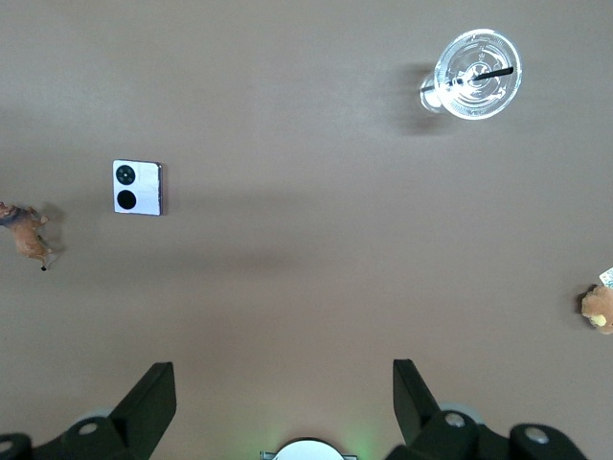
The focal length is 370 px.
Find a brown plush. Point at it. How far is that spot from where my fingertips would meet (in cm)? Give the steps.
Where the fingertips would meet: at (284, 366), depth: about 16.4 cm
Brown plush: at (597, 306), depth: about 59.4 cm
Ahead = object depth - fingertip depth = 59.4 - 16.4 = 43.0 cm
Right of the fingertips: about 47.7 cm
Down from the fingertips: about 6.1 cm
Total distance = sqrt(ahead^2 + right^2 + down^2) = sqrt(43.0^2 + 47.7^2 + 6.1^2) = 64.5 cm
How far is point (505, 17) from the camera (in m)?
0.528
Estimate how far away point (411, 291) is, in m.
0.630
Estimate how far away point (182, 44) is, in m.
0.556
